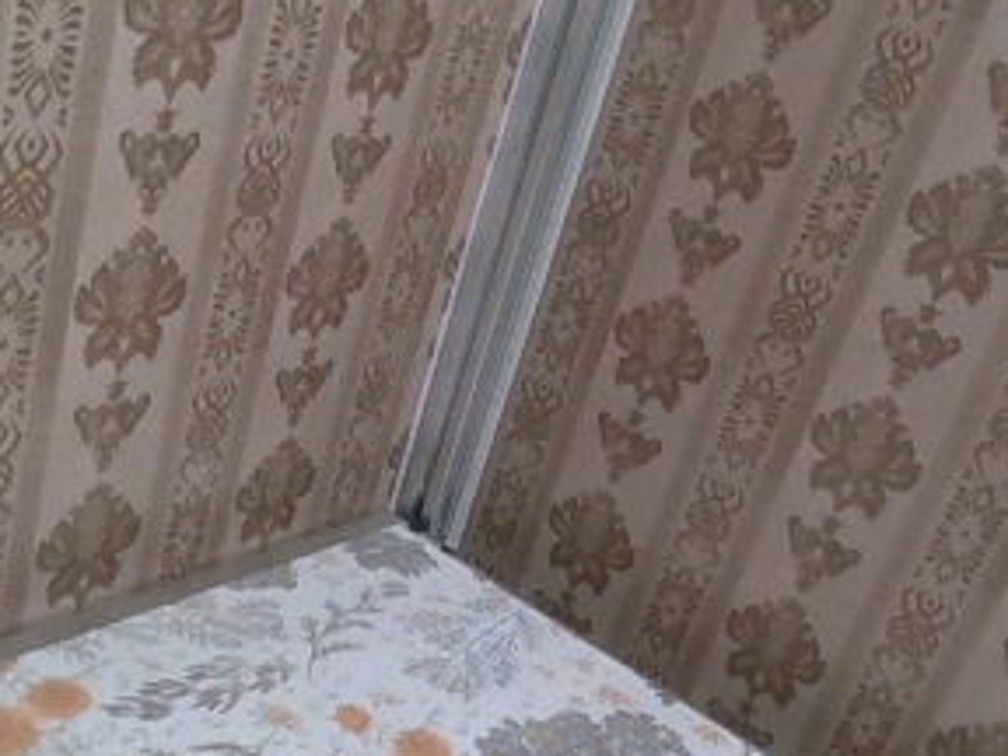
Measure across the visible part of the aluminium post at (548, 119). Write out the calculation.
Actual size ≈ 5.7 cm
Opposite edges: (508, 106), (598, 135)
Size in pixels = √((598 - 508)² + (135 - 106)²) = 95 px
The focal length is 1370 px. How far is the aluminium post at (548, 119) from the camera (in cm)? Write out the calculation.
Distance from the camera = focal length · actual size / size in pixels = 1370 · 5.7 / 95 = 82.2 cm
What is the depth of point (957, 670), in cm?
77.9
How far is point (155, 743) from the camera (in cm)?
62.5
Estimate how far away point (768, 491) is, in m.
0.819
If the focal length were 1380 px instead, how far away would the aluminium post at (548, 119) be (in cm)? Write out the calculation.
Distance from the camera = focal length · actual size / size in pixels = 1380 · 5.7 / 95 = 82.8 cm
